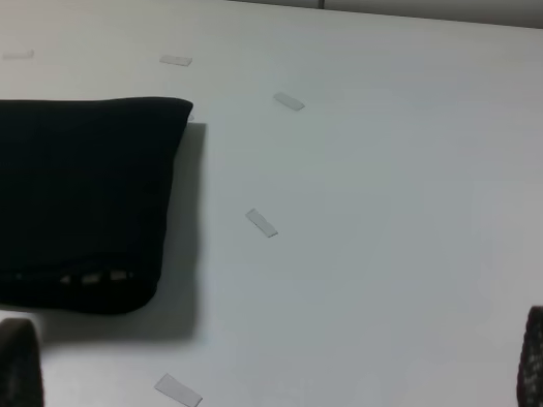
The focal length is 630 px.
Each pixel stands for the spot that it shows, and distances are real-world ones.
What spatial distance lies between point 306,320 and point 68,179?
20.4 cm

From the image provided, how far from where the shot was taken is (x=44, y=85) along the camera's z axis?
61.6 cm

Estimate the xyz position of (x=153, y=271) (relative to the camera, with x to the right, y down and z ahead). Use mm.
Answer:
(-82, 47, 436)

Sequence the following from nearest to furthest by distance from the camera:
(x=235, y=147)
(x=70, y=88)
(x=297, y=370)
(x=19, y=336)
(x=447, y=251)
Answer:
(x=19, y=336) < (x=297, y=370) < (x=447, y=251) < (x=235, y=147) < (x=70, y=88)

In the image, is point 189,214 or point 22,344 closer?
point 22,344

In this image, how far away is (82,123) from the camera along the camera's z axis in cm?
52.0

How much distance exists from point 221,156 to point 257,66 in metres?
0.132

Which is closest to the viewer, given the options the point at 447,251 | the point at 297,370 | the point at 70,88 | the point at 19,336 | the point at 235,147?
the point at 19,336

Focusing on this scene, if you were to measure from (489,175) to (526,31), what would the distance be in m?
0.221

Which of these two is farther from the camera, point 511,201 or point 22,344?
point 511,201

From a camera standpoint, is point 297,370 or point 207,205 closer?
point 297,370

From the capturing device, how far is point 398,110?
0.582 meters

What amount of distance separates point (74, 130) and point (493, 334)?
1.156 ft

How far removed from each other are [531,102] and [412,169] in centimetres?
14.6

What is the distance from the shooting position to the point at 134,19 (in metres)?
0.692

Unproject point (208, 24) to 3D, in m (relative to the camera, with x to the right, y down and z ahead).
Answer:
(-0.068, -0.195, 0.682)

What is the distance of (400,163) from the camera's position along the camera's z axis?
537 millimetres

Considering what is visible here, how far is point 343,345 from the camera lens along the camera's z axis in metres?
0.424

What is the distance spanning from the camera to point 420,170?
531mm

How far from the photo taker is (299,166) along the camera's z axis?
53.6 centimetres

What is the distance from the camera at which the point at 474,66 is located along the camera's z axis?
0.624m

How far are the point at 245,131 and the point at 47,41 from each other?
25.9 centimetres

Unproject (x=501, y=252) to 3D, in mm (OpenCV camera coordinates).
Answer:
(170, 36, 473)
